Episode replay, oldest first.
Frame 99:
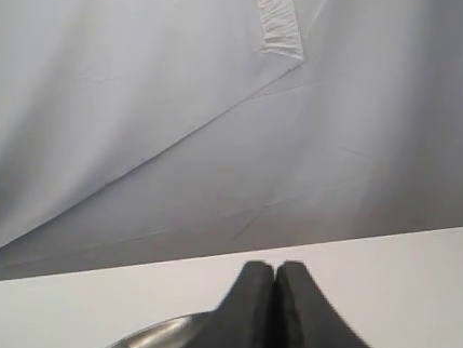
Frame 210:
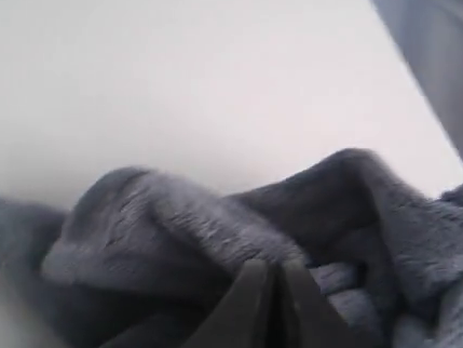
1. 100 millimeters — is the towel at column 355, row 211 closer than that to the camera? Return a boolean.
False
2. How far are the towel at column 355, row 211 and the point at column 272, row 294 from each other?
Approx. 160 millimeters
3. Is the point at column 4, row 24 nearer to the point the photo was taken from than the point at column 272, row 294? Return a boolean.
False
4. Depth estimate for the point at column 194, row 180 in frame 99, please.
Approx. 1201 millimeters
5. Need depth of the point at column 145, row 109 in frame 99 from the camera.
Approx. 1152 millimeters
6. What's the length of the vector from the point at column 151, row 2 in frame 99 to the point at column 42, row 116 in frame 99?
Approx. 338 millimeters
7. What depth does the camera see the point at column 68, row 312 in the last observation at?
Approx. 272 millimeters
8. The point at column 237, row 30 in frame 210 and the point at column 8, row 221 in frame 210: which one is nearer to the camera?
The point at column 8, row 221 in frame 210
